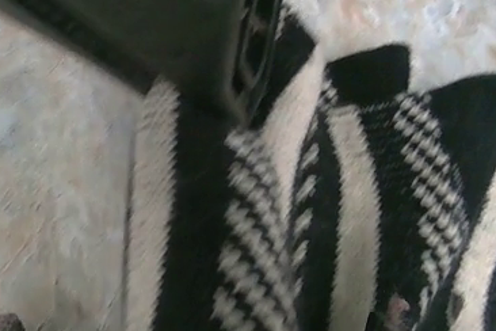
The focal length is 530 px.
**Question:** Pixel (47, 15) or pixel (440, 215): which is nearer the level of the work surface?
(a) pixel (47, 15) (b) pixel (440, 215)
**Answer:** b

